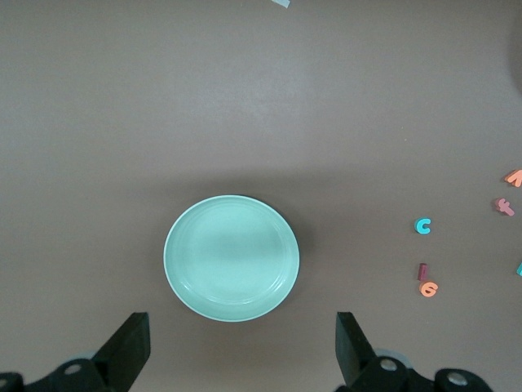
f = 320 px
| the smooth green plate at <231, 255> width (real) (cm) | 20 |
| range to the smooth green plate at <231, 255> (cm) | 48 |
